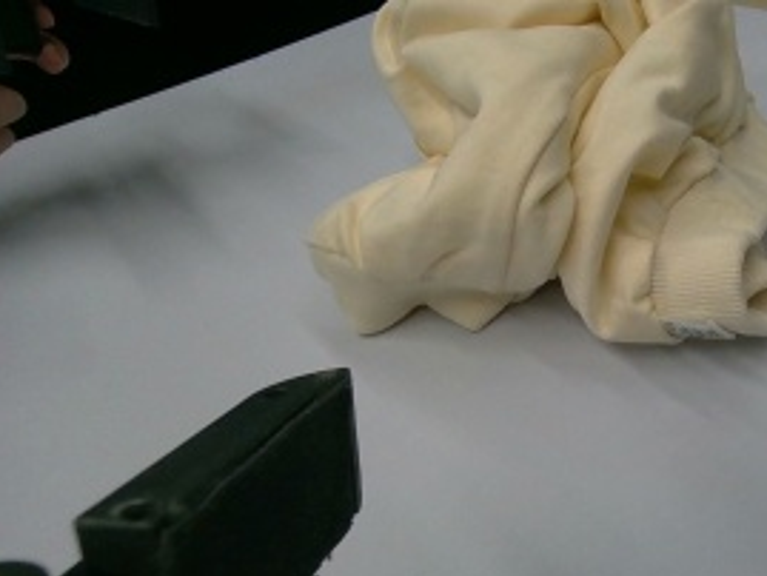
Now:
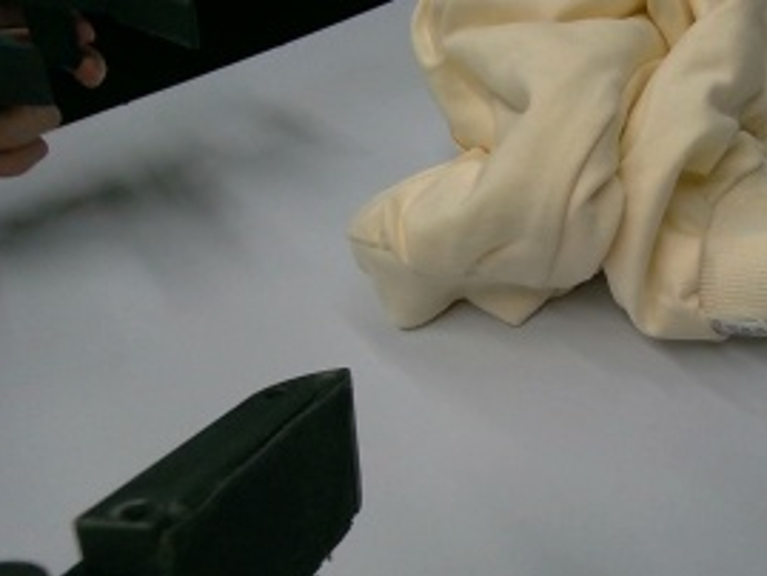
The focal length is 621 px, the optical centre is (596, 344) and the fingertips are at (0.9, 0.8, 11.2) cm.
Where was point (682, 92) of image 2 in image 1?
[632, 97]
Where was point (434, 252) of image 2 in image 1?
[388, 257]
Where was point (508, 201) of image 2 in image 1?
[459, 205]
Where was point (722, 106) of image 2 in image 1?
[673, 112]
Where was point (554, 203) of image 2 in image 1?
[504, 207]
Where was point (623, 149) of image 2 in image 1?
[574, 154]
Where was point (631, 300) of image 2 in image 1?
[585, 304]
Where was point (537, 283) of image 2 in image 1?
[492, 288]
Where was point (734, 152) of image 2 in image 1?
[686, 157]
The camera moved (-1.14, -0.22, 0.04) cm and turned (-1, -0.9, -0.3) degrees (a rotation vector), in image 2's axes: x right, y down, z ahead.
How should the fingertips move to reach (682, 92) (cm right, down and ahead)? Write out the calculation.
Match in image 1: (632, 97)
Lens distortion: small
Without the rotation = (632, 97) rotated by (1, 0.9, 0.3) degrees = (643, 84)
Disparity in x = 643 - 682 = -39 px
Pixels from centre = 643 - 596 = 47 px
Depth = (focal length * move right - pixels from centre * move ahead) / disparity = (621 * (-1.14) - 47 * 0.04) / (-39) = (-707.94 - 1.88) / (-39) = -709.82 / (-39) = 18.2 cm
Right of the camera = (x - centre x) * depth / focal length = (682 - 596) * 18.2 / 621 = 2.5 cm
Down from the camera = (y - centre y) * depth / focal length = (92 - 344) * 18.2 / 621 = -7.4 cm
From the fingertips = (right, down, depth) - fingertips = (2.5, -7.4, 18.2) - (0.9, 0.8, 11.2) = (1.6, -8.2, 7.0) cm
Is that point where the fingertips would close? no
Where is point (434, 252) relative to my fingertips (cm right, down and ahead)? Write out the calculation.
Match in image 1: (388, 257)
Lens distortion: small
Without the rotation = (388, 257) rotated by (1, 0.9, 0.3) degrees = (399, 245)
Disparity in x = 399 - 434 = -35 px
Pixels from centre = 399 - 596 = -197 px
Depth = (focal length * move right - pixels from centre * move ahead) / disparity = (621 * (-1.14) - (-197) * 0.04) / (-35) = (-707.94 - (-7.88)) / (-35) = -700.06 / (-35) = 20.0 cm
Right of the camera = (x - centre x) * depth / focal length = (434 - 596) * 20.0 / 621 = -5.2 cm
Down from the camera = (y - centre y) * depth / focal length = (252 - 344) * 20.0 / 621 = -3.0 cm
From the fingertips = (right, down, depth) - fingertips = (-5.2, -3.0, 20.0) - (0.9, 0.8, 11.2) = (-6.1, -3.8, 8.8) cm
Is that point where the fingertips would close? no
